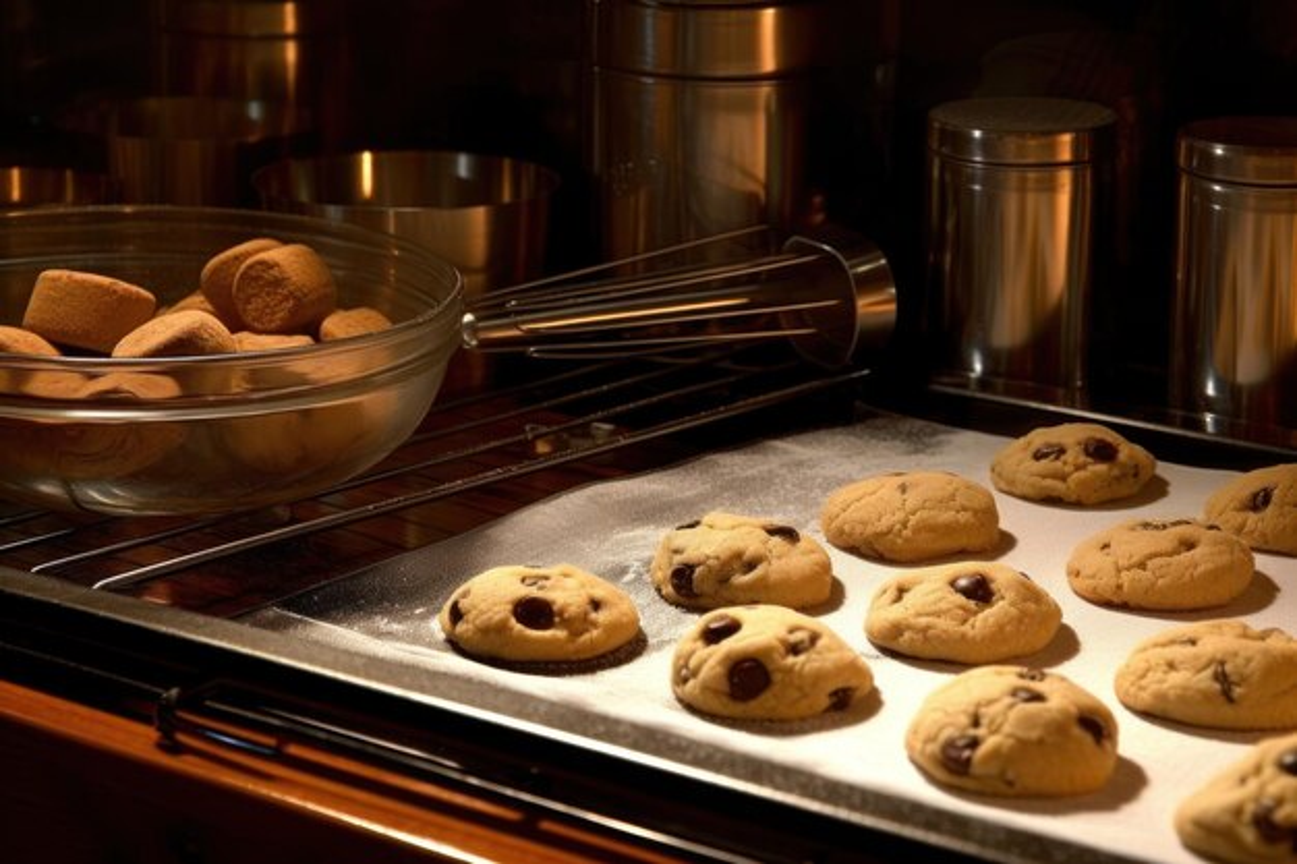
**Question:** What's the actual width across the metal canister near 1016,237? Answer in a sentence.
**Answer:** The metal canister near 1016,237 measures 0.08 m across.

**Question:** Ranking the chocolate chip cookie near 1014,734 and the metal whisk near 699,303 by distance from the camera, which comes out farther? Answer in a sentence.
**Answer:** Out of the chocolate chip cookie near 1014,734 and the metal whisk near 699,303, the one further from the camera is the metal whisk.

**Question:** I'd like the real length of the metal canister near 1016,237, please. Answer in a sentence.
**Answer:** The longest side of the metal canister near 1016,237 is approximately 0.13 m.

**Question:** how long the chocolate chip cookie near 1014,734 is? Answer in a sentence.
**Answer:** The physical length of the chocolate chip cookie near 1014,734 comes to roughly 0.08 m.

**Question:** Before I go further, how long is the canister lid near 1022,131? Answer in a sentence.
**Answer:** The real-world length of the canister lid near 1022,131 comes to approximately 0.08 m.

